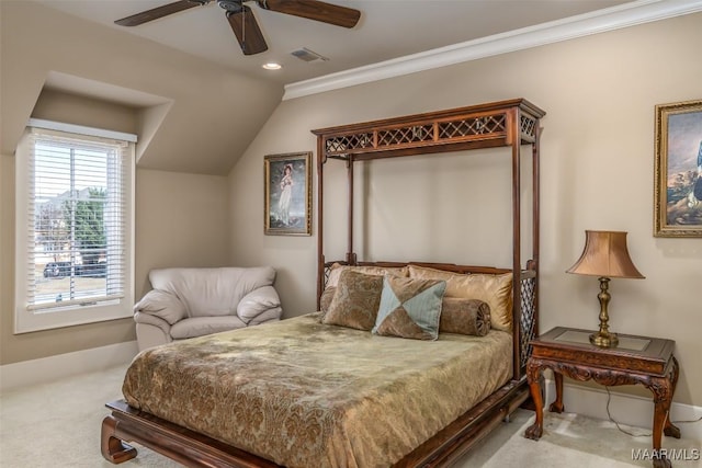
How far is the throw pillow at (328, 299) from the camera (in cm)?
403.1
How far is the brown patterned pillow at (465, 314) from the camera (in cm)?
333.2
